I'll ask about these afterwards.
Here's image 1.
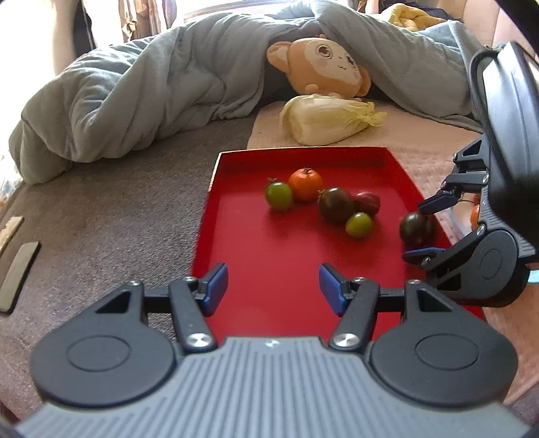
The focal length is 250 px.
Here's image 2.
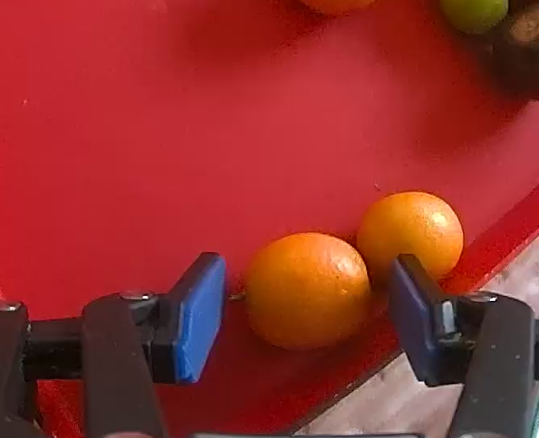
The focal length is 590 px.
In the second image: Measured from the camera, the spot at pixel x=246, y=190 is 189 millimetres away.
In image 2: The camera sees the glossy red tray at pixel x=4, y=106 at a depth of 173 millimetres.
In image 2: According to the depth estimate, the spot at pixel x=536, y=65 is 202 millimetres from the camera.
